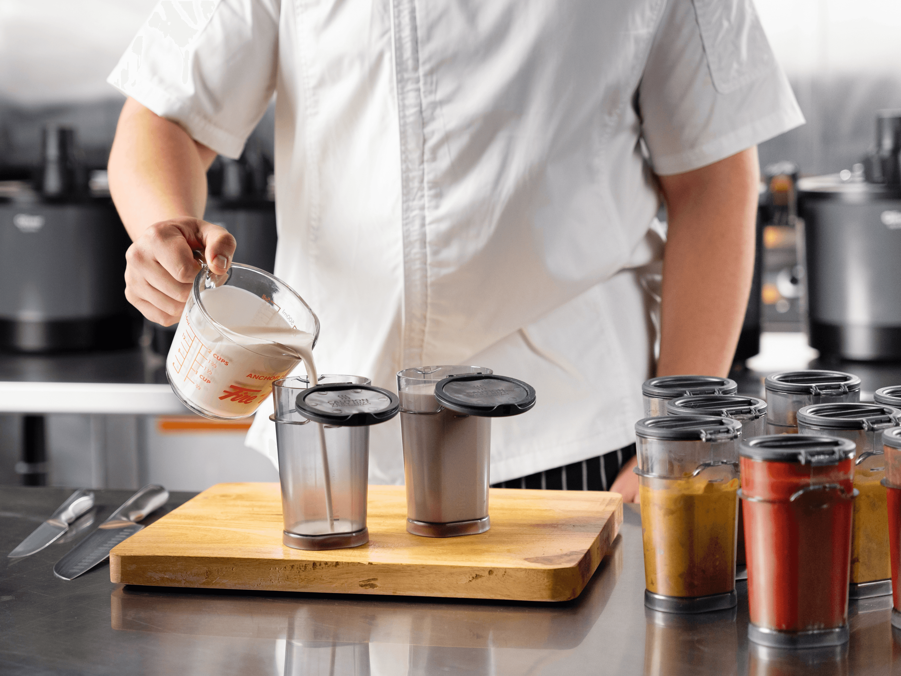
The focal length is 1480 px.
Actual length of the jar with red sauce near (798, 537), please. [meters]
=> About 0.138 m.
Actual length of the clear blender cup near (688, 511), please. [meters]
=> About 0.135 m.
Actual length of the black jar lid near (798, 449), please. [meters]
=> About 0.075 m.
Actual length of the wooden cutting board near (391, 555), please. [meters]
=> About 0.377 m.
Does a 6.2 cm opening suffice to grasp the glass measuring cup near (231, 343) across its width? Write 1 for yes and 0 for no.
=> 0
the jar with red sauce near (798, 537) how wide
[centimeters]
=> About 6.9 cm.
